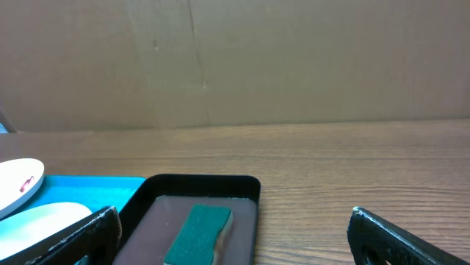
Operator: Tell me the sideways distance I'd have to cover to line up with the white plate @ [31, 225]. Tell me briefly.
Robot: Maybe 12.2 in left.
Operator: How do I reposition the tool tip sideways and up or down so it's aimed at the sponge @ [196, 246]? Tell me briefly.
Robot: About 1.7 in left and 6.3 in down.
Operator: how far is the white plate @ [31, 225] off the gripper line vertically in the hand cam
Tell me briefly.
Robot: Should be 8.2 in down.
Operator: How far forward until the jaws are level with the white plate @ [31, 225]? Tell me briefly.
Robot: Roughly 7.7 in ahead of the tips.
Operator: The sponge @ [196, 246]: how far in front of the fingers, along the direction the hand points? Answer in a sentence.
Robot: It's 4.7 in.
